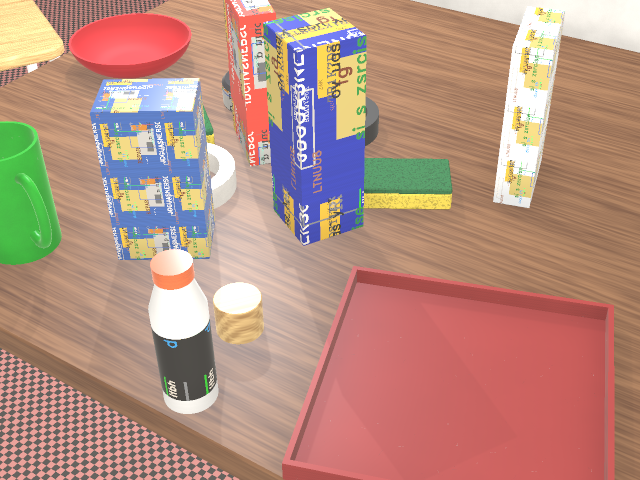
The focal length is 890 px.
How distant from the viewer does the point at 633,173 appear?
0.956 metres

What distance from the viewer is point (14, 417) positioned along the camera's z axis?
178.7 cm

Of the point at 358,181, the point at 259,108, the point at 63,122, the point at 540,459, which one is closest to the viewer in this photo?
the point at 540,459

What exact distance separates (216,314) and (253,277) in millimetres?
88

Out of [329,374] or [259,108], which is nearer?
[329,374]

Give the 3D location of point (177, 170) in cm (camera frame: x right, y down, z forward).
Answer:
(-12.6, -6.2, 78.8)

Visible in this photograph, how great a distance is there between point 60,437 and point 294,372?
1.159 metres

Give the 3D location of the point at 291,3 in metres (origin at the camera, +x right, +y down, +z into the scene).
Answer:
(-0.043, -0.355, 1.335)

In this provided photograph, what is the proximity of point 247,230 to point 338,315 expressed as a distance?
172 millimetres

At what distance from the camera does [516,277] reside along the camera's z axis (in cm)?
82.1

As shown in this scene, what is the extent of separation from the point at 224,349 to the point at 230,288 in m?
0.052

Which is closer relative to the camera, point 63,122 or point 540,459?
point 540,459

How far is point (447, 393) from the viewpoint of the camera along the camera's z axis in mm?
705

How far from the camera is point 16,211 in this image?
0.814 m

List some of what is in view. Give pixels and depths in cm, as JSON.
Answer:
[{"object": "box", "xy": [249, 75], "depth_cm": 91.2}, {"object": "sponge", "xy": [407, 183], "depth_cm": 90.2}]

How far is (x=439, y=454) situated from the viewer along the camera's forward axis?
2.156ft

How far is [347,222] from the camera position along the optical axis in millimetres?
873

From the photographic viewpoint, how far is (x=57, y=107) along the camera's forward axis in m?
1.091
